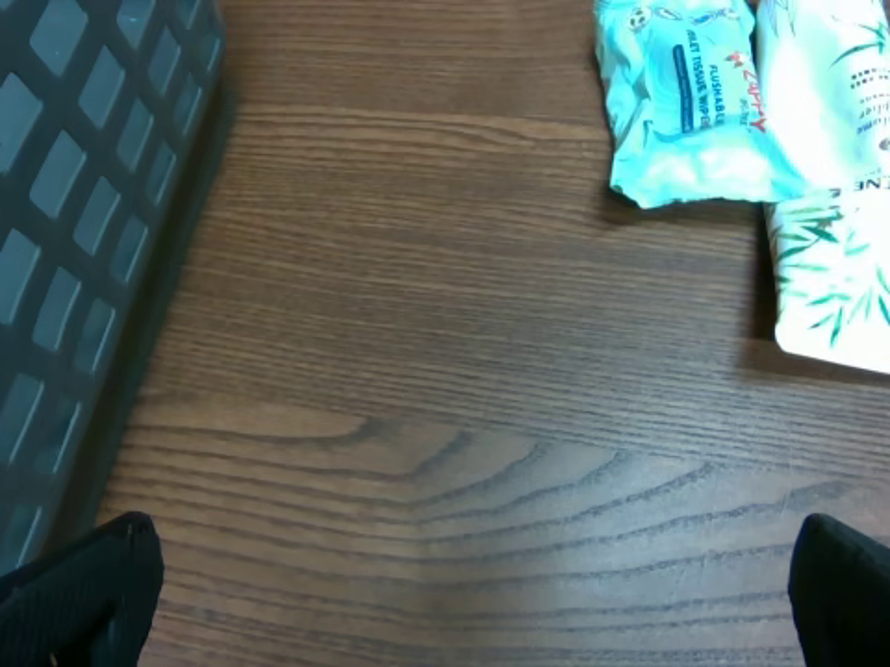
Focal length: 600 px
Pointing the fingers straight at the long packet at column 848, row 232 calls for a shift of 14.3cm to the right and 0.8cm up.
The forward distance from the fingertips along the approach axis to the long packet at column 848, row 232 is 14.7cm.
